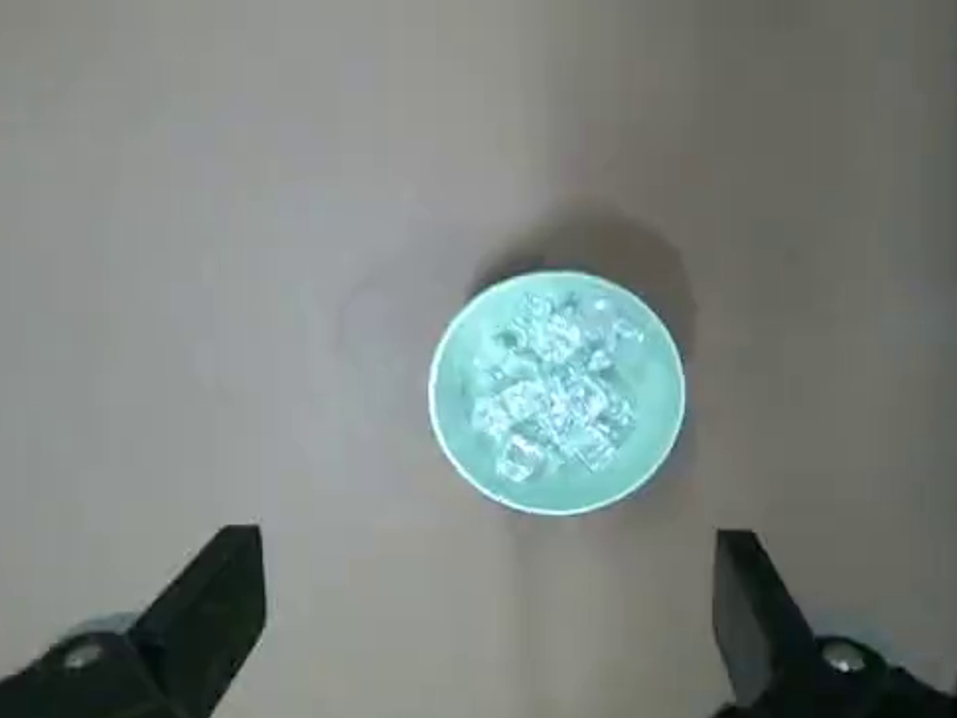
1. Given the gripper's current pointing direction, how far ahead of the fingertips is the pale green bowl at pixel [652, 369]?
265 millimeters.
2. Identify whether the pale green bowl is left or right of the gripper in the image.
Right.
